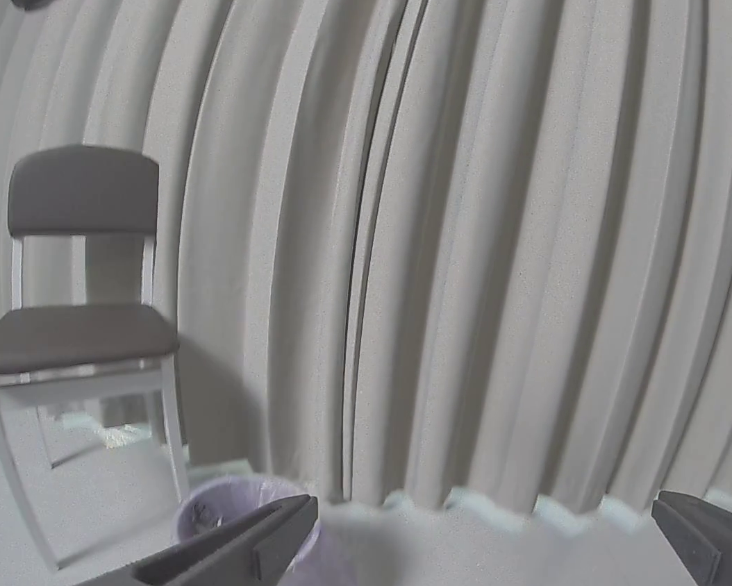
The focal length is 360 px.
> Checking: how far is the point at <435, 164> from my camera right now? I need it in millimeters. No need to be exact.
Close to 716 millimeters.
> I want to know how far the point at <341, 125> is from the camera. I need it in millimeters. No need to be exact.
That's 734 millimeters.
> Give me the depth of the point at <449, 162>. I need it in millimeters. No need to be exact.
The point at <449, 162> sits about 726 millimeters away.
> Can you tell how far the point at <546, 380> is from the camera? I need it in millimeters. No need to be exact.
700 millimeters.
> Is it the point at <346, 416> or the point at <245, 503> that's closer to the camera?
Should be the point at <245, 503>.
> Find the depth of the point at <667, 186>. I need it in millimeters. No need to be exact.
572 millimeters from the camera.
